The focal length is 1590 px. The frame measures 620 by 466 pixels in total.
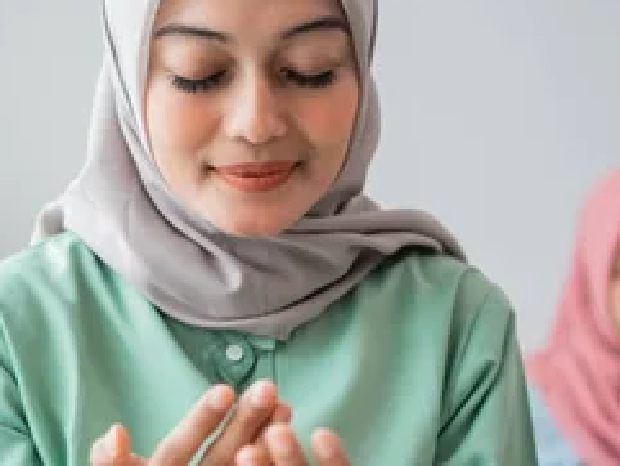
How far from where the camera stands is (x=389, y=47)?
9.21 ft

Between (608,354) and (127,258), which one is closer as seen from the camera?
(127,258)

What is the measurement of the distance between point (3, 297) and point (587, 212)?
1.68m

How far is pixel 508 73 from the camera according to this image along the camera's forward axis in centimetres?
283

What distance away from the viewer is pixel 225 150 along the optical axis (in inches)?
37.3

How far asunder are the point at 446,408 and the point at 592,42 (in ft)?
6.35

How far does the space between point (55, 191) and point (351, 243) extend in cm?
179

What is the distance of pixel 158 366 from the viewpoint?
3.23ft

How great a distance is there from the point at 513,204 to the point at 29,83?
870 millimetres

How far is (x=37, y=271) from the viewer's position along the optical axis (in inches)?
40.0

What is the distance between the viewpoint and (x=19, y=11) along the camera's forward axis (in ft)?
9.07

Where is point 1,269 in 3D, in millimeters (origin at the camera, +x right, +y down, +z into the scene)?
(-197, 23, 1008)

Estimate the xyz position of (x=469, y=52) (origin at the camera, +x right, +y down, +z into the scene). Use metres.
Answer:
(0.28, -0.31, 2.83)

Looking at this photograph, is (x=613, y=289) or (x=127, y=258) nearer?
(x=127, y=258)

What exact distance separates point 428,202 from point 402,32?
30 centimetres

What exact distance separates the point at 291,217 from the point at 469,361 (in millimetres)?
147

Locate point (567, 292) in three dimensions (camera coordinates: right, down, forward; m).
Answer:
(0.40, 0.09, 2.54)

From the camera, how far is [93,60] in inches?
109

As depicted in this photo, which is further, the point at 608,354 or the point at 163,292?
the point at 608,354

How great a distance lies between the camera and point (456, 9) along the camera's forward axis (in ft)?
9.26

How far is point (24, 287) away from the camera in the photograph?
1.00 m
